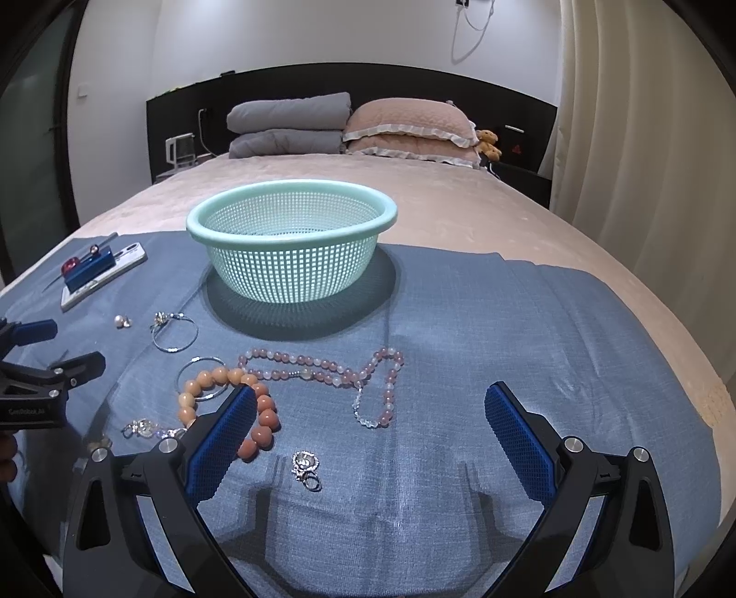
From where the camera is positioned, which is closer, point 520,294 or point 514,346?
point 514,346

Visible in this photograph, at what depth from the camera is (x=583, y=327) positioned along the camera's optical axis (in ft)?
0.768

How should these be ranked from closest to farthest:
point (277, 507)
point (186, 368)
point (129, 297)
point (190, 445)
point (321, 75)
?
point (190, 445) < point (277, 507) < point (186, 368) < point (129, 297) < point (321, 75)

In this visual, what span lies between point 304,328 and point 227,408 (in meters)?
0.141

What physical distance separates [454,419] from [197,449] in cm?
14.7

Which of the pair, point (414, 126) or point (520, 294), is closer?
point (520, 294)

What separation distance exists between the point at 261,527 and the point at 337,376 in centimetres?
11.2

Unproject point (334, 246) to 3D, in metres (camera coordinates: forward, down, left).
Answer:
(0.202, -0.044, 0.024)

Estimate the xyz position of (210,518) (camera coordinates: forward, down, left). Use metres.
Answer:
(0.098, 0.109, 0.081)

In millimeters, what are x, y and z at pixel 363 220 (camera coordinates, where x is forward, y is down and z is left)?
(315, -98, 4)

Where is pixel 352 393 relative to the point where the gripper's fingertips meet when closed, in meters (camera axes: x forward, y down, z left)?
(0.049, 0.020, 0.011)

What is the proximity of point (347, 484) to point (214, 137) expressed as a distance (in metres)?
2.058

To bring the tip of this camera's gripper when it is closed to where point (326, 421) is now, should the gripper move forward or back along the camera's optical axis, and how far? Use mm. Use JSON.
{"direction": "forward", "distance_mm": 29}

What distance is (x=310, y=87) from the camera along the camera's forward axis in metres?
1.293

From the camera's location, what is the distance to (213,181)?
703 mm

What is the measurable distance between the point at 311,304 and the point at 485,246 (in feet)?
0.888

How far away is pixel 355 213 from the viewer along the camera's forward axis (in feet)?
1.061

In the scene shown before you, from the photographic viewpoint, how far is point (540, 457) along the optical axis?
6.1 cm

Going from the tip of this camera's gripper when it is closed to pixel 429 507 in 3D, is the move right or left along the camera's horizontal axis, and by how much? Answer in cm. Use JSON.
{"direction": "right", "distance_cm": 3.1}

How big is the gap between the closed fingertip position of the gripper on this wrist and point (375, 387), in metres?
0.057

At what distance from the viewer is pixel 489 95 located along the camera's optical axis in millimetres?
1263

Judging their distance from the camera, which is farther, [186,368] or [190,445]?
[186,368]

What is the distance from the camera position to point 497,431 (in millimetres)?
94

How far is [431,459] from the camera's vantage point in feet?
0.458

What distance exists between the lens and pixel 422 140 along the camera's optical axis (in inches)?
46.59

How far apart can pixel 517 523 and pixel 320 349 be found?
0.178 m

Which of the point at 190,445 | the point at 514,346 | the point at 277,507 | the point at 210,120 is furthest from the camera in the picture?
the point at 210,120
